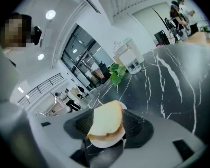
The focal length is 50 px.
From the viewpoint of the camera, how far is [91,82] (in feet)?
14.572

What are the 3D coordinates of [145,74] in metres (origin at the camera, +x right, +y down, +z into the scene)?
(0.177, -0.040, 0.193)

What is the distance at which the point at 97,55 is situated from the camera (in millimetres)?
3199

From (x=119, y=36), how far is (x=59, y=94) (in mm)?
4077

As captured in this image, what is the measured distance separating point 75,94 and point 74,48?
3625mm

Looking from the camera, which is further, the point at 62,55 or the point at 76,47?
the point at 62,55

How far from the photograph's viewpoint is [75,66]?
382.0 centimetres

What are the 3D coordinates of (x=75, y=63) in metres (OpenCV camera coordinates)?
(-2.408, -1.616, 3.731)

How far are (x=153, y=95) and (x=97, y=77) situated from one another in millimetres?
3960

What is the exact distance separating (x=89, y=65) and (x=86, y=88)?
221.4 centimetres

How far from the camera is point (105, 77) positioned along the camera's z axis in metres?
2.308

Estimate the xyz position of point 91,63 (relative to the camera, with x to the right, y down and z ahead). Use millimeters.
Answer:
(-945, -1477, 3574)

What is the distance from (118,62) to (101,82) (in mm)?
1506

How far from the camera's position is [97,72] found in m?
3.839

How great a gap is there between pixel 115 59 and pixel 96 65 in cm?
148.5

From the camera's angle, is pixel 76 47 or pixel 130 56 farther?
pixel 76 47

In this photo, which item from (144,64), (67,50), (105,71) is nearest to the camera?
(144,64)

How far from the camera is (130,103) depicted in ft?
0.483

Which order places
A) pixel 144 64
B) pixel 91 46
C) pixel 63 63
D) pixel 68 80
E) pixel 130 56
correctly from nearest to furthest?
pixel 130 56 → pixel 144 64 → pixel 91 46 → pixel 63 63 → pixel 68 80

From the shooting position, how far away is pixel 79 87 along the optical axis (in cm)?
411.9

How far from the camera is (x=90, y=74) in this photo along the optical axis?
407.1 cm

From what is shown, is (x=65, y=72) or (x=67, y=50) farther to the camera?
(x=65, y=72)

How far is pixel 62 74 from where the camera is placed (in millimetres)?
4379
